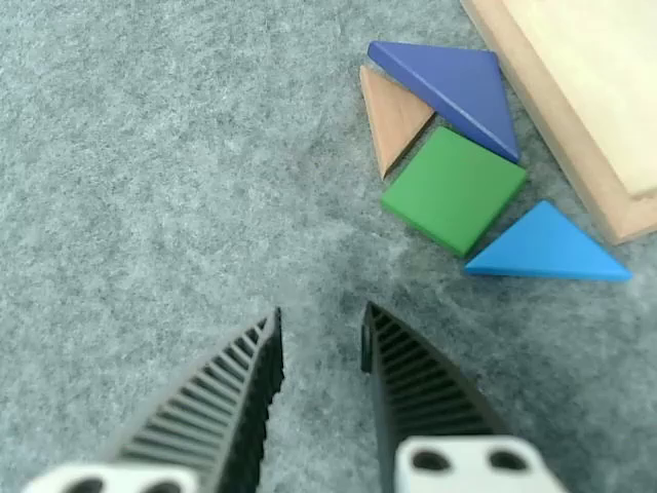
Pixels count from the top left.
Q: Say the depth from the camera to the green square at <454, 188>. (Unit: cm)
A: 14.9
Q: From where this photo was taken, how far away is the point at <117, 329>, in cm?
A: 17.1
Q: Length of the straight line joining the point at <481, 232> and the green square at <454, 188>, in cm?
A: 1.6
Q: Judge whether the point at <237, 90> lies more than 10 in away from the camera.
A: no
